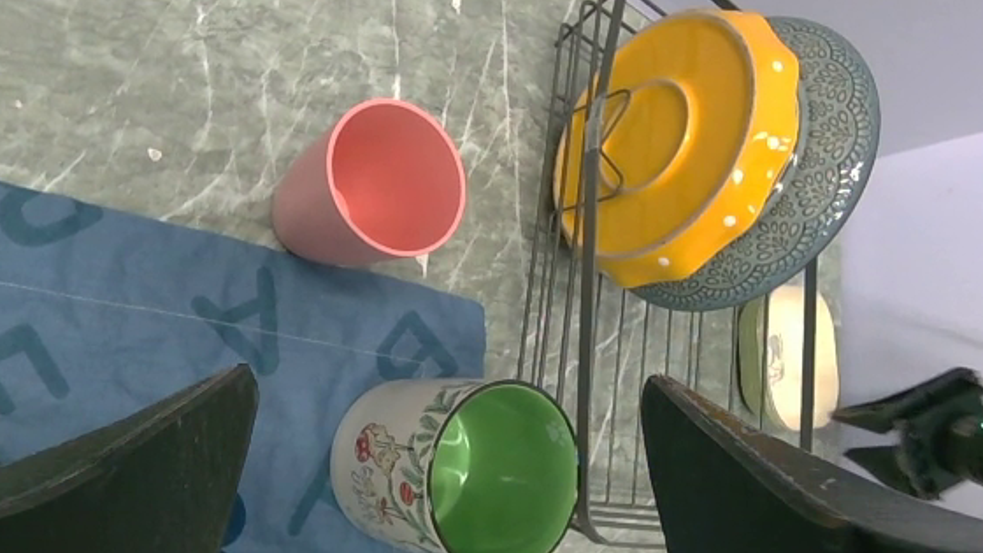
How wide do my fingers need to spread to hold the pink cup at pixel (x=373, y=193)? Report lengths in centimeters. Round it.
10 centimeters.
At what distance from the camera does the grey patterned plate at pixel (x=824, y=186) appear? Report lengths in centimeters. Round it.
40 centimeters.
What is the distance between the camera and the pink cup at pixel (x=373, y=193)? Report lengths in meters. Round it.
0.41 meters.
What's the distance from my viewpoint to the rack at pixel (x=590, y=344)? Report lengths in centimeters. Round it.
42 centimeters.
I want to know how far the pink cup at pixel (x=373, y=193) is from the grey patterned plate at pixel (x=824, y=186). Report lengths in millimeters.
266 millimeters.
